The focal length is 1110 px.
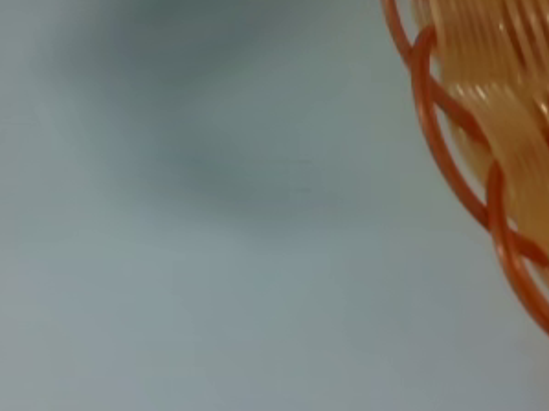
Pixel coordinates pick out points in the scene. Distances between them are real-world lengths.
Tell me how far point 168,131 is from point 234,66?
0.021 m

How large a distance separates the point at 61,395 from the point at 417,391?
0.247ft

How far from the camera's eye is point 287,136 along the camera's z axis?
0.251 meters

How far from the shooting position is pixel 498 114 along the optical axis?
0.687 feet

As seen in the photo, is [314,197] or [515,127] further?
[314,197]

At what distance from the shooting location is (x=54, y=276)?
253 mm

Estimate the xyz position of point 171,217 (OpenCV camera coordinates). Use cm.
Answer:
(-2.3, 0.3, 25.1)

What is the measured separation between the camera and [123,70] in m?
0.264

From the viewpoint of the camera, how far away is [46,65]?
0.268 m

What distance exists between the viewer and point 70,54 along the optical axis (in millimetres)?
268

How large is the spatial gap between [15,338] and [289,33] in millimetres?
90

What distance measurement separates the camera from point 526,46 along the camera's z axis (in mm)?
226

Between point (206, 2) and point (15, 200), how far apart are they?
0.063m

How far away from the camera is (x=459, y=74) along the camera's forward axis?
0.209 m

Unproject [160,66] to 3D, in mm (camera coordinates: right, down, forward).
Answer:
(-27, -33, 262)

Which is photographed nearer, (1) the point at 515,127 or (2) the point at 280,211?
(1) the point at 515,127

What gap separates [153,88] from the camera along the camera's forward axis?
0.856ft

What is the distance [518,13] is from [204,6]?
0.076 metres

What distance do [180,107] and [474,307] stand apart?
8.2 centimetres

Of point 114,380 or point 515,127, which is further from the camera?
point 114,380

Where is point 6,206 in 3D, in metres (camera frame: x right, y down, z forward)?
(-0.060, 0.000, 0.260)
